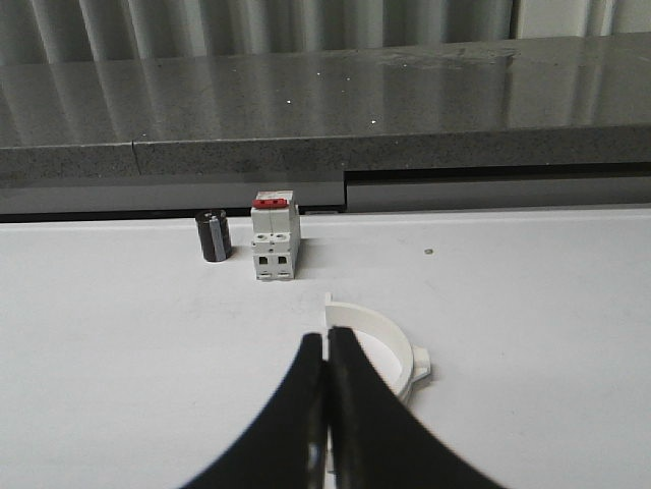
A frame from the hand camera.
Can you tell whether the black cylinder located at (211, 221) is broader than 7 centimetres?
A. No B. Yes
A.
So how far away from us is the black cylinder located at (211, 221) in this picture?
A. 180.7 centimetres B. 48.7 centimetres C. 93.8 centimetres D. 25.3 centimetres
B.
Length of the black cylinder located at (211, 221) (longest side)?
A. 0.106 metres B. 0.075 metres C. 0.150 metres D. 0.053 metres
D.
